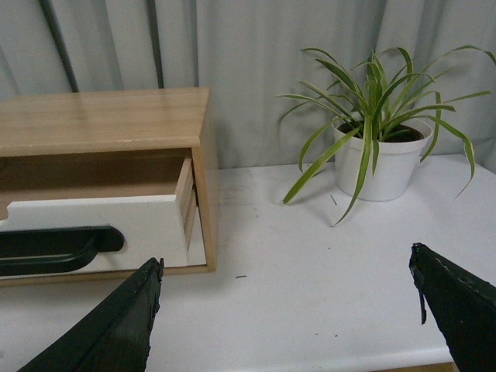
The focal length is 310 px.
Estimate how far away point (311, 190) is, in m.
0.644
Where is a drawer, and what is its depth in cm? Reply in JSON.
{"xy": [157, 230], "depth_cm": 27.3}
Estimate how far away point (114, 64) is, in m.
0.574
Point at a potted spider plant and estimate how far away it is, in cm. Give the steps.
Location: (380, 127)
Edge pixels: (387, 49), (390, 199)
Apparent span = √((390 − 387)² + (199 − 49)²) = 150 px
True span ≈ 29.1 cm
Distance from the camera = focal length × true span / apparent span = 310 × 29.1 / 150 = 60.1 cm
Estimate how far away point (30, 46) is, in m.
0.541
